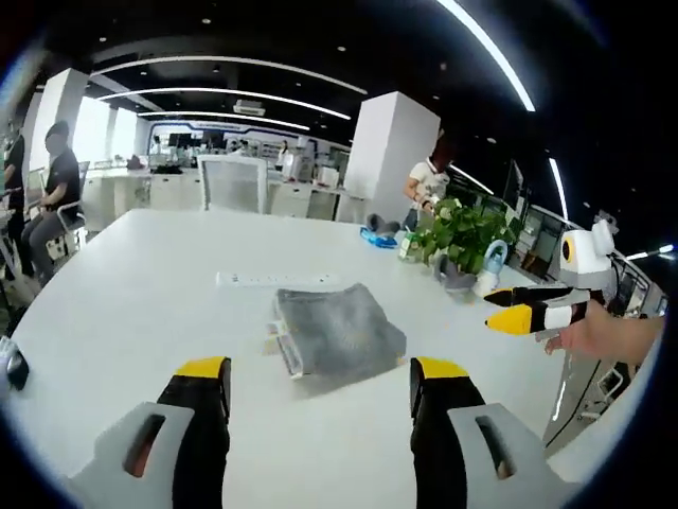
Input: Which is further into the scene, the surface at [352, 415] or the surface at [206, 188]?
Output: surface at [206, 188]
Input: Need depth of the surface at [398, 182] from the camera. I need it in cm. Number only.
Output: 340.4
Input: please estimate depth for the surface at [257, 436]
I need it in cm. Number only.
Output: 17.1
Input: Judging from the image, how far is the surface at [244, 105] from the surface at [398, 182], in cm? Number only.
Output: 465.1
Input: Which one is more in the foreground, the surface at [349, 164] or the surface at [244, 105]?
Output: surface at [349, 164]
